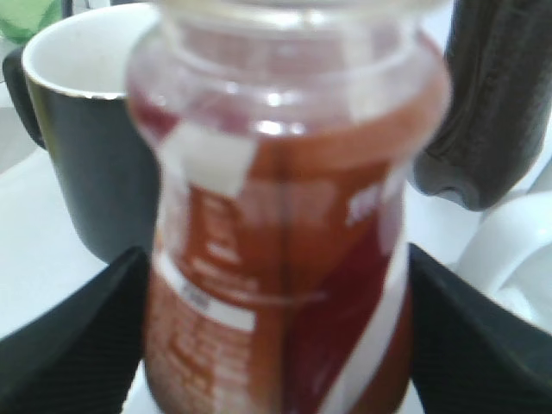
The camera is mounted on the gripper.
(1) Under 400 millimetres from the camera, the spot at x=505, y=188? Return a boolean.
Solution: True
(2) How far apart are the spot at x=30, y=366 and the spot at x=524, y=371 in real space, point to point? (Unit: mm)
Solution: 76
(3) Is the spot at x=490, y=134 more than 300 millimetres from where the picture was taken? Return a boolean.
Solution: False
(4) Estimate how far from the lens the spot at x=488, y=203 is. (Unit: mm)
Solution: 203
(5) is the spot at x=500, y=259 more distant from the lens than the spot at x=490, y=313
Return a boolean.
Solution: True
(6) If you measured straight from the spot at x=490, y=313 to the spot at x=500, y=259 with a ruler, what would you get? (Unit: mm)
Solution: 37
